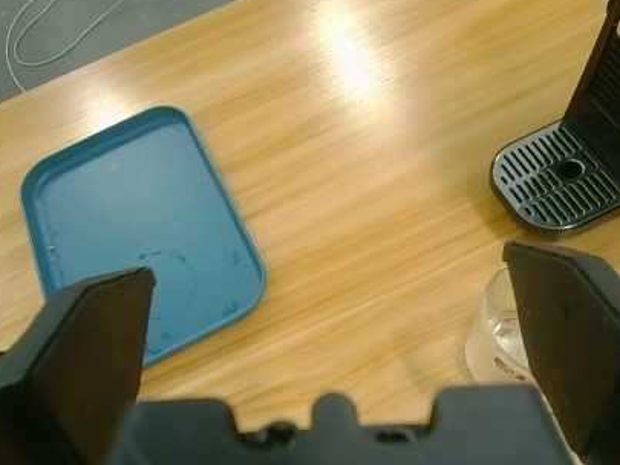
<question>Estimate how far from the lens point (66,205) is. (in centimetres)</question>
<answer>43.1 cm</answer>
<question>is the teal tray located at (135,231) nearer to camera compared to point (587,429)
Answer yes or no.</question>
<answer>no</answer>
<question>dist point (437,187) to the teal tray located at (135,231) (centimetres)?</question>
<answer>25.9 cm</answer>
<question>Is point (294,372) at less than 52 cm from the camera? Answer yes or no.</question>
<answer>yes</answer>
